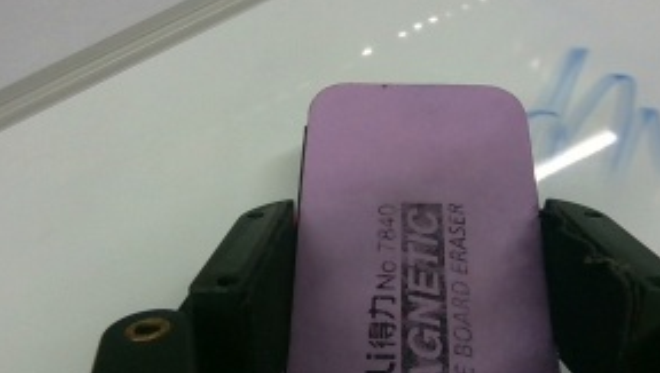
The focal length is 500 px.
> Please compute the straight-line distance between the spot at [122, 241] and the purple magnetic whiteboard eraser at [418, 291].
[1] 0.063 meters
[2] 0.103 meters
[2]
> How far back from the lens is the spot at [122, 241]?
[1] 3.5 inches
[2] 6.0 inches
[2]
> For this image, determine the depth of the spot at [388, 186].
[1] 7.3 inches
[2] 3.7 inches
[2]
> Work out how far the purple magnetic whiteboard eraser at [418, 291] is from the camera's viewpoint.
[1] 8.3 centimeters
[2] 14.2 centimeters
[1]
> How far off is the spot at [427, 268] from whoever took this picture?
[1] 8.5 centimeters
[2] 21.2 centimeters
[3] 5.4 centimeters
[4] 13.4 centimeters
[1]
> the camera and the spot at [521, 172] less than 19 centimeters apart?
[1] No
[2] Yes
[2]
